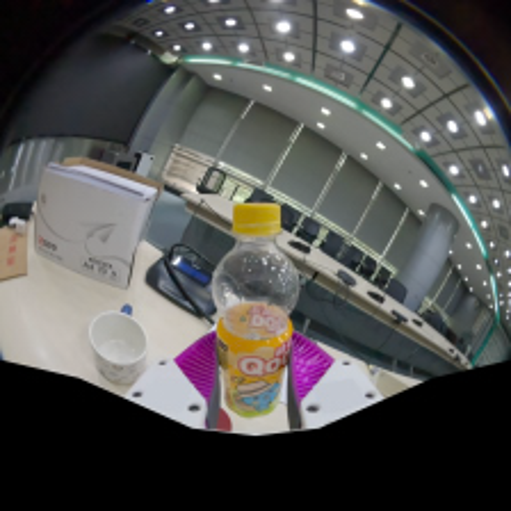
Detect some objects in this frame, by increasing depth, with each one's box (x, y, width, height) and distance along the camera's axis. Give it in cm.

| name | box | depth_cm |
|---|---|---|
| white mug | [89, 306, 57, 80] | 25.4 |
| black office chair | [386, 278, 20, 25] | 271.0 |
| black office chair | [281, 203, 20, 30] | 454.1 |
| black office chair | [246, 189, 30, 14] | 455.7 |
| black office chair | [319, 233, 25, 25] | 457.8 |
| black office chair | [297, 217, 22, 27] | 487.7 |
| black office chair | [340, 246, 25, 25] | 495.1 |
| black office chair | [358, 256, 18, 25] | 521.4 |
| black office chair | [374, 267, 18, 23] | 532.8 |

